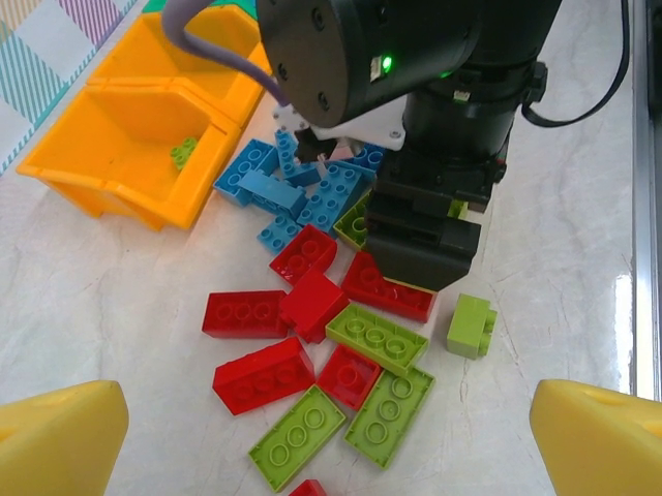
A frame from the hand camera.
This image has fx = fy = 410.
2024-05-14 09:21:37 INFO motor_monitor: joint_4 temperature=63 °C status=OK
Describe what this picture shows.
Red, lime green and blue toy bricks lie on a pale surface near orange bins, with a black robotic device reaching in from above and yellow gripper fingers at the lower corners.
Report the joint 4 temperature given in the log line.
The joint 4 temperature is 63 °C.
Depth to pixel (234, 469), please. Give it in cm. Return JSON.
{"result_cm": 27.6}
Find the depth of the single small lime brick located at (472, 322). Give it in cm. Return JSON.
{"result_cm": 25.0}
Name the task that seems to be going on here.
Sorting toy bricks, apparently by colour.
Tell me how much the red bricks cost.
Can't tell from the photo.
Pixel (412, 113) from the single small lime brick located at (472, 322), distance? Give it in cm. Return JSON.
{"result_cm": 13.2}
Depth of pixel (623, 243) from the viewer? Give it in cm. Return JSON.
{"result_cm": 27.8}
